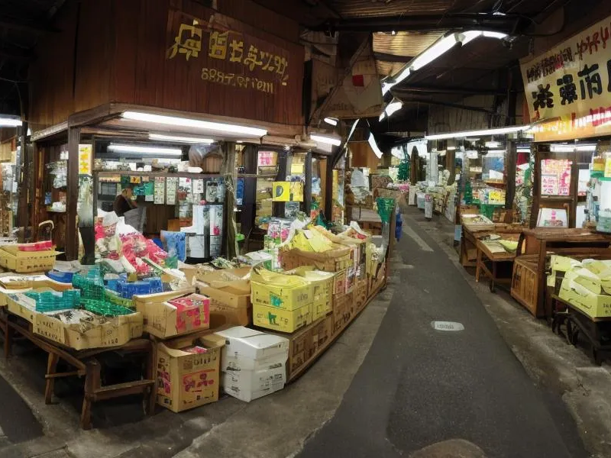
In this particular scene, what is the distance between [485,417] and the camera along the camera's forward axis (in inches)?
241

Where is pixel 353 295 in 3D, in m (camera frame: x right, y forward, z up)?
(0.97, 9.92, -1.34)

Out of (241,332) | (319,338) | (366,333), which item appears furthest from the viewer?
(366,333)

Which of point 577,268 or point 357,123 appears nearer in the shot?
point 577,268

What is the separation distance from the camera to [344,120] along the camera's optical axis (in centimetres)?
1734

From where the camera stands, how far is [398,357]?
27.0 feet

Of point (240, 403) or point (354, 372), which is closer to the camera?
point (240, 403)

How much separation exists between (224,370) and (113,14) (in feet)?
17.4

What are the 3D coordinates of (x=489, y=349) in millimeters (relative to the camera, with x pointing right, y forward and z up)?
(3263, 8758, -2137)

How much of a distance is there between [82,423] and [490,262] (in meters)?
12.2

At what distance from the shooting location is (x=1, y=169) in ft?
57.1

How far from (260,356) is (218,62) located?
16.3ft

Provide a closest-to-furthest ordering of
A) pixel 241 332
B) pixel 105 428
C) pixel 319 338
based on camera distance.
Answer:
pixel 105 428 → pixel 241 332 → pixel 319 338

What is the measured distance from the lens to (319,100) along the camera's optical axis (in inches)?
431

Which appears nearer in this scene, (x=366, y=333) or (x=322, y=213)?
(x=366, y=333)

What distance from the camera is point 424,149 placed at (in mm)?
33213

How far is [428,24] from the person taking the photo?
31.8ft

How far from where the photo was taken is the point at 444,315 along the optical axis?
36.0ft

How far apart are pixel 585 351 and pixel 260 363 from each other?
5853mm

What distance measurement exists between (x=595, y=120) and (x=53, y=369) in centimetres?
980

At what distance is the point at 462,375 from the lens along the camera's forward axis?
7524mm

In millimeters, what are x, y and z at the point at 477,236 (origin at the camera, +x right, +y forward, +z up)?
(5171, 14804, -218)

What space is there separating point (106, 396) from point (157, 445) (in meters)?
0.86
